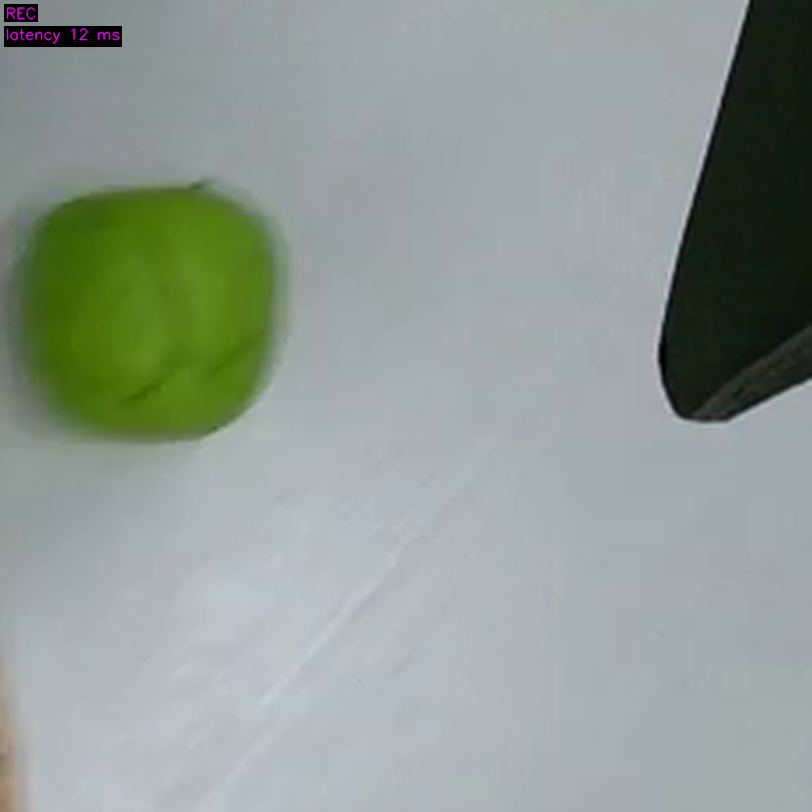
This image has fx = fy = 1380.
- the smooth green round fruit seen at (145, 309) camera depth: 33.5 centimetres.
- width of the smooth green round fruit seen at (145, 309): 6.4 centimetres.
